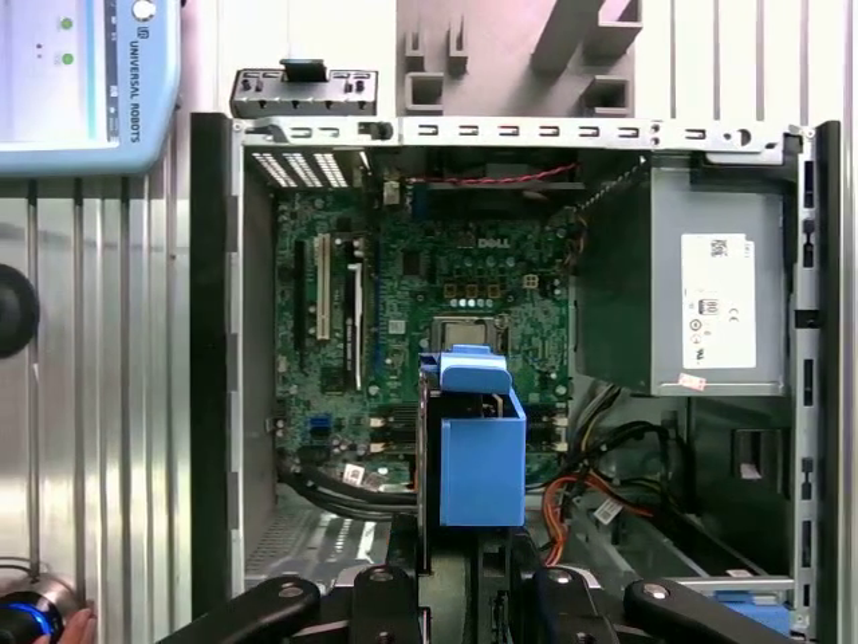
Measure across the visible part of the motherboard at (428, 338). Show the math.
Physical size ≈ 24.4 cm
Edges: (276, 338), (569, 338)
Size in the image = 569 - 276 = 293 px
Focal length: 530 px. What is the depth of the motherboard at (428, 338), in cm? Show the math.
Depth = focal length · physical size / size in the image = 530 · 24.4 / 293 = 44.1 cm
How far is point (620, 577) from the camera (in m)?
0.329
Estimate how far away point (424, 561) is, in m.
0.129
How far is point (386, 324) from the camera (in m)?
0.441
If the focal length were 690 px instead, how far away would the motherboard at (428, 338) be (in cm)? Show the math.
Depth = focal length · physical size / size in the image = 690 · 24.4 / 293 = 57.5 cm
